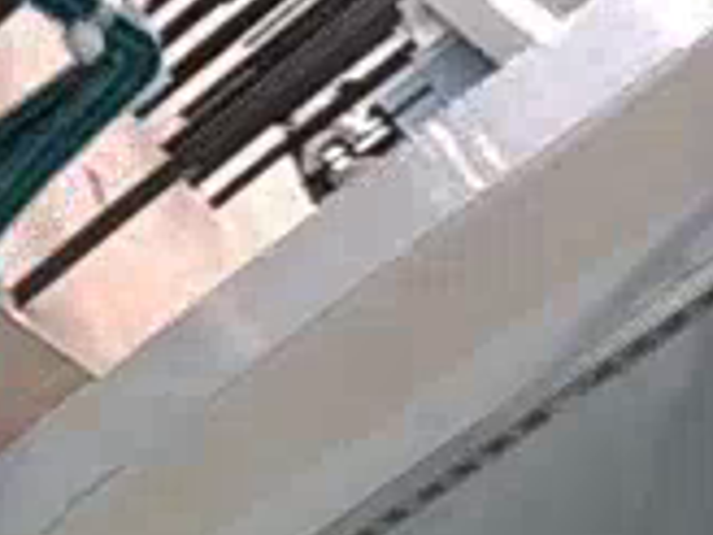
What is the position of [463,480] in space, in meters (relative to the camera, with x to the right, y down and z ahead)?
(0.036, 0.074, 0.322)

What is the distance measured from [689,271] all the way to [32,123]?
203 mm

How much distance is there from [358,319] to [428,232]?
0.031 metres

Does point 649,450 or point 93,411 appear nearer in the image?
point 93,411

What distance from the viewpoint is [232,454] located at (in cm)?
27.4

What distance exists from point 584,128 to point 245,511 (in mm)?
150

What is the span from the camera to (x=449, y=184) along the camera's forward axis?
0.262 metres

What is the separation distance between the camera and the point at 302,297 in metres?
0.267

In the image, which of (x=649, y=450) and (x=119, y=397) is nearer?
(x=119, y=397)

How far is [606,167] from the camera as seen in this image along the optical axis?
0.262 metres

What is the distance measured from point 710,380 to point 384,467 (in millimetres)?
127

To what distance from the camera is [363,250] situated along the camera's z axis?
0.869 ft

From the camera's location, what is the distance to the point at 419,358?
27.8 cm

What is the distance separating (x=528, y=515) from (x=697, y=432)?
0.237 ft

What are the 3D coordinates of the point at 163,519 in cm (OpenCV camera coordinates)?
(-5.9, 7.7, 27.8)

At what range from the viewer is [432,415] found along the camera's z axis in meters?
0.295

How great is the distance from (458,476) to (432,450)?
2.0cm

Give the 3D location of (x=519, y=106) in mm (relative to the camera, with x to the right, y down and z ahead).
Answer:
(44, -43, 265)

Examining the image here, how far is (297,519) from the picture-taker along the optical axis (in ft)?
0.986

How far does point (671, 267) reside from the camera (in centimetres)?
29.7
